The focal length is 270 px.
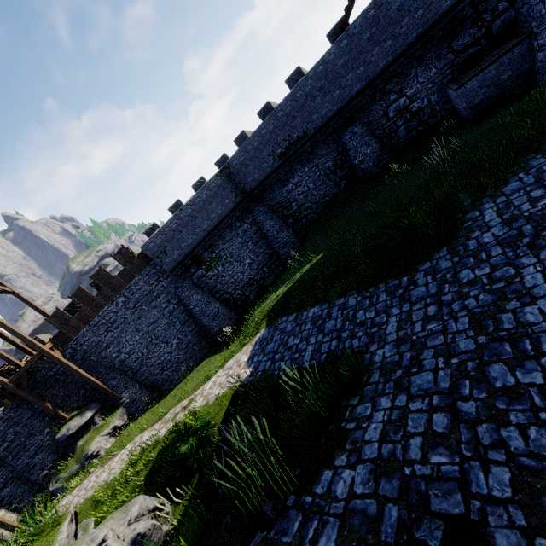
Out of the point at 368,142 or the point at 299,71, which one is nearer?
the point at 368,142

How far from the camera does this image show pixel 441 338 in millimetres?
5305

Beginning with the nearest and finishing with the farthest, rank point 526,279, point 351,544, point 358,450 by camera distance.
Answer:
point 351,544 < point 358,450 < point 526,279

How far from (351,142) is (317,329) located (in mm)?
12414

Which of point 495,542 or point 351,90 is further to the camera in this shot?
point 351,90

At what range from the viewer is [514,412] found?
3549mm

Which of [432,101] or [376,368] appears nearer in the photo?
[376,368]

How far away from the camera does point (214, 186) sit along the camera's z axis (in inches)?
784

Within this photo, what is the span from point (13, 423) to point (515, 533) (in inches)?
1014

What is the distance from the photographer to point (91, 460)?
56.4 feet

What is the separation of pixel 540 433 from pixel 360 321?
15.0 feet

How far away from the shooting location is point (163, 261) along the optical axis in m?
19.7

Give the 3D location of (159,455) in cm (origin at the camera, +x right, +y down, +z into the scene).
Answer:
(-423, 682, 1023)

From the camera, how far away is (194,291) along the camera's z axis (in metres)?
20.5

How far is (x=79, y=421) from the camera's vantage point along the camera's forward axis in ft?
60.4

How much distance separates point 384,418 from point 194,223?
18198 mm

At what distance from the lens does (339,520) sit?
3.40m

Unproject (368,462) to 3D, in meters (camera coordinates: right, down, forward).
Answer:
(1.38, 2.72, 3.91)

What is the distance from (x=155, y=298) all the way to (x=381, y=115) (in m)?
19.1

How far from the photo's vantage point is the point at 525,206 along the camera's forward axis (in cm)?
647

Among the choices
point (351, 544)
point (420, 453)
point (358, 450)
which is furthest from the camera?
point (358, 450)

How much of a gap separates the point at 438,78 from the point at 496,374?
16026 mm

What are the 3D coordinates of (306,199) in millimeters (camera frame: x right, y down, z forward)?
(2469, -5406, 20000)
